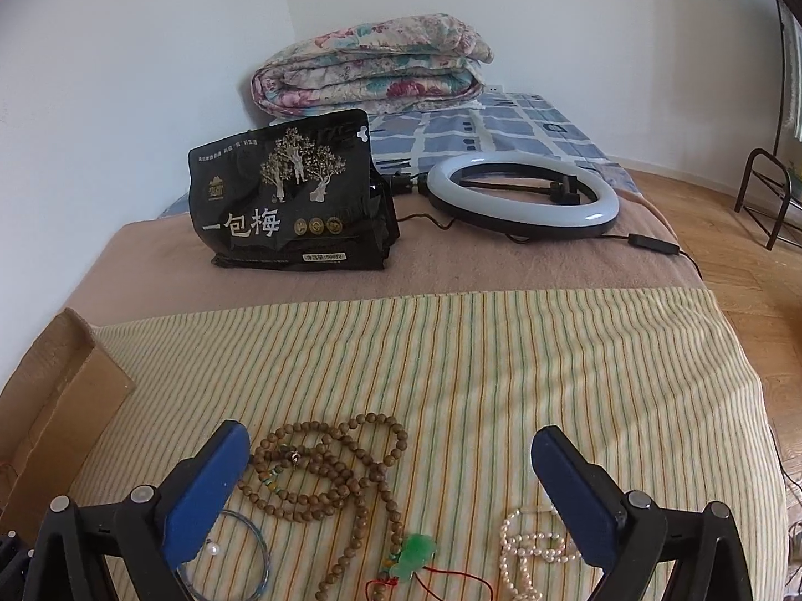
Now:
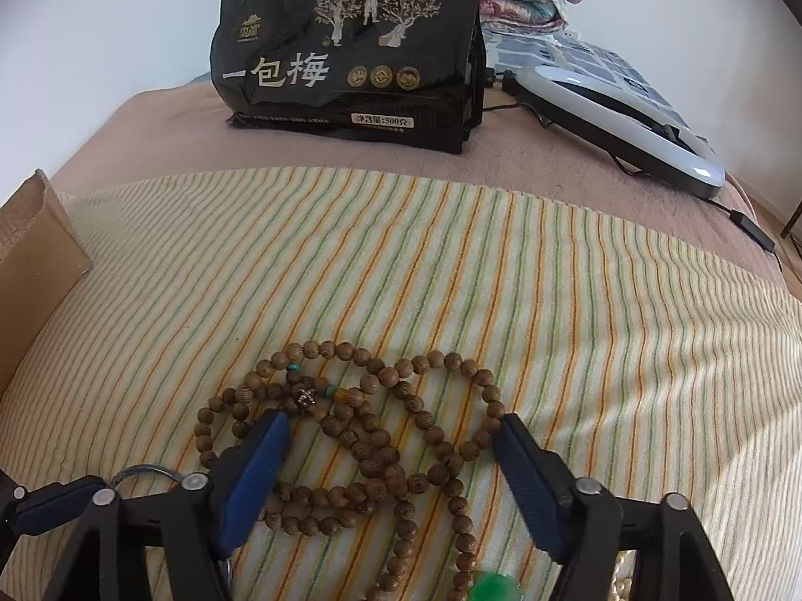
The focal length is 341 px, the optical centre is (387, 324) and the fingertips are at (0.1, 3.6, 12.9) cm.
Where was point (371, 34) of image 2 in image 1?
[304, 191]
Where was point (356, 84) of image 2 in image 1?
[300, 233]
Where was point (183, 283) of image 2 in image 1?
[212, 394]
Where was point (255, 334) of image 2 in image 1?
[265, 421]
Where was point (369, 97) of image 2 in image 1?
[311, 241]
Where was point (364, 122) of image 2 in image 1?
[312, 259]
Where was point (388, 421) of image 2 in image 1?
[344, 457]
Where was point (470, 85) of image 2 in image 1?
[379, 215]
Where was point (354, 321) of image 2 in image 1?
[320, 405]
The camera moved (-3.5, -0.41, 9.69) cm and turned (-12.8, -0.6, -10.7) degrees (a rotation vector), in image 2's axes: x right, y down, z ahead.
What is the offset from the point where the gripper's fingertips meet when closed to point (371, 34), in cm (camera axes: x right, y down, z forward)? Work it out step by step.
Same point in image 1: (304, 191)
Lens distortion: too large to triangulate
Depth by eye ≈ 17.1 cm
Right of the camera ≈ -1.1 cm
Down from the camera ≈ -19.9 cm
From the fingertips = (right, down, depth) − fingertips = (-1.1, -19.9, 17.1) − (0.1, 3.6, 12.9) = (-1.2, -23.5, 4.2) cm
Between the fingers? no
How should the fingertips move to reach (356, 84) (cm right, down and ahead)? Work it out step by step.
Same point in image 1: (300, 233)
Lens distortion: too large to triangulate
Depth by eye ≈ 19.7 cm
Right of the camera ≈ -2.2 cm
Down from the camera ≈ -17.0 cm
From the fingertips = (right, down, depth) − fingertips = (-2.2, -17.0, 19.7) − (0.1, 3.6, 12.9) = (-2.3, -20.6, 6.8) cm
Between the fingers? no
